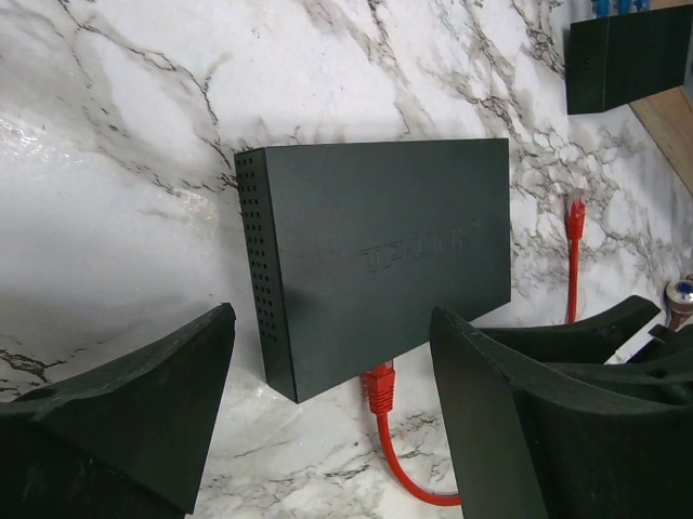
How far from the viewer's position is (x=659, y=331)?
256 millimetres

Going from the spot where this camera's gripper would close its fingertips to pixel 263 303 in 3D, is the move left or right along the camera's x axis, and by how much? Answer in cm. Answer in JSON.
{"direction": "left", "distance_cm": 2.8}

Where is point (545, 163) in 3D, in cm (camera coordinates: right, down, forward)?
(15.1, -7.8, 32.4)

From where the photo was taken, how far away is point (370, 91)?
0.679ft

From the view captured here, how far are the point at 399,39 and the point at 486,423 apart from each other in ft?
0.638

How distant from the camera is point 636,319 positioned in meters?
0.258

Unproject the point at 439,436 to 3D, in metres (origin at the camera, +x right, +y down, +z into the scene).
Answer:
(0.058, 0.110, 0.271)

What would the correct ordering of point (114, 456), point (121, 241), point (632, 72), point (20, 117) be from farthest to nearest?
point (632, 72)
point (121, 241)
point (20, 117)
point (114, 456)

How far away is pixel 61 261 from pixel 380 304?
12.1cm

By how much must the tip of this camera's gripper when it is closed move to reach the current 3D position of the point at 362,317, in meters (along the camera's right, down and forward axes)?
(0.012, 0.004, 0.034)

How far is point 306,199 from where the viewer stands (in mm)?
160

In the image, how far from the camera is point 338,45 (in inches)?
7.57

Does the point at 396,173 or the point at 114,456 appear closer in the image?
the point at 114,456

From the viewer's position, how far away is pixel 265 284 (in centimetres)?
16.6

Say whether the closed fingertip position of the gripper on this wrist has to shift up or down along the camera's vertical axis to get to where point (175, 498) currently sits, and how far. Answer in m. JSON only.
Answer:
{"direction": "down", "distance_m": 0.038}

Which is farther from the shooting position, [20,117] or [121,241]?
[121,241]

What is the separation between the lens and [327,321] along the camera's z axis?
0.563 ft

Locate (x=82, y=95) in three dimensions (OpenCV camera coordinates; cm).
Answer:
(-8.4, -5.4, 13.3)

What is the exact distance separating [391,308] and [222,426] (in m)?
0.088

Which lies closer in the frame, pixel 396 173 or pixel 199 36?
pixel 199 36

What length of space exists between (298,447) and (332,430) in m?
0.021

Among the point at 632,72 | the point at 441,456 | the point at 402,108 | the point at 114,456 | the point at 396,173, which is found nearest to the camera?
the point at 114,456

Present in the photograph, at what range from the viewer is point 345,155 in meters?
0.169

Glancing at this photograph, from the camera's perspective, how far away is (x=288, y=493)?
20.0 centimetres

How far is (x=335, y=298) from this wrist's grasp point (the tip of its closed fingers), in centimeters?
2.4

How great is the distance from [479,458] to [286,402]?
4.54 inches

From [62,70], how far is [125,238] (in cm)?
5.4
